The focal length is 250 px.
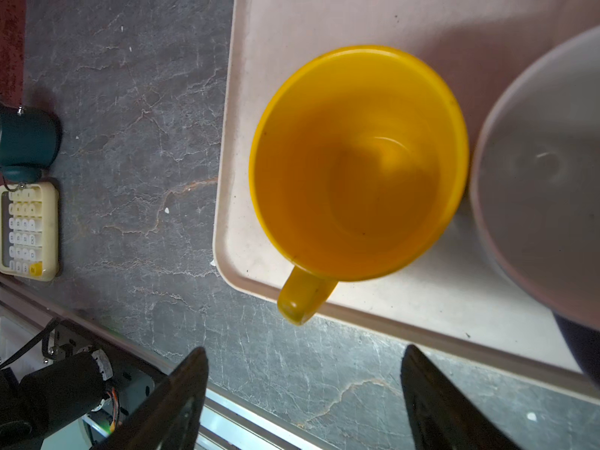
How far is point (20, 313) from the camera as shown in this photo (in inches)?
16.15

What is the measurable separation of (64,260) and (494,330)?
49.2 cm

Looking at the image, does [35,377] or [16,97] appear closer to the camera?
[35,377]

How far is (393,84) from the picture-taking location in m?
0.10

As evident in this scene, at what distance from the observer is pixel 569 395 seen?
0.15 m

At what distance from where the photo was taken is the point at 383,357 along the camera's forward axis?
0.19 m

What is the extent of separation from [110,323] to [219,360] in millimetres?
170

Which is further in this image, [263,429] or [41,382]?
[41,382]

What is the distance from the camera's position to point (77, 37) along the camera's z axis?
12.96 inches

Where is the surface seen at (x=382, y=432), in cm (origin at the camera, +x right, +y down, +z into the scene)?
(6.1, 14.4, 19.0)

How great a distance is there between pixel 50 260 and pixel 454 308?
1.553ft

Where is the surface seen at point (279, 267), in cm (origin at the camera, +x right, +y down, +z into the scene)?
(-1.7, 3.4, 21.7)

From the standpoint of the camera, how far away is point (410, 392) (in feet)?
0.29

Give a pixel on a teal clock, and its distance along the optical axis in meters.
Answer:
[12, 136], 0.310 meters

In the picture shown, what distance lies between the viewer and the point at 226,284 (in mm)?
244

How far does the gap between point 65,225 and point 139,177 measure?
0.541ft

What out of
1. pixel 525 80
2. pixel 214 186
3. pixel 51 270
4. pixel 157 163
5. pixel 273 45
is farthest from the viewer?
pixel 51 270

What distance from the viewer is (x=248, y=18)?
220 millimetres
